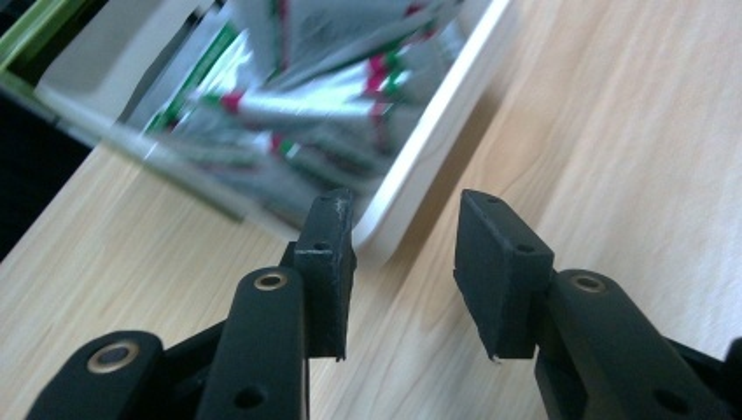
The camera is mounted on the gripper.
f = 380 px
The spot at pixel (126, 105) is 89 mm above the work surface.
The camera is 145 mm above the work surface.
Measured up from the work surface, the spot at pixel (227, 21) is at 80 mm.
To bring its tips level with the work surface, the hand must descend 52 mm.
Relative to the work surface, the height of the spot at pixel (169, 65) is 88 mm.
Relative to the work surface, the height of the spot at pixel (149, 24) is 101 mm.
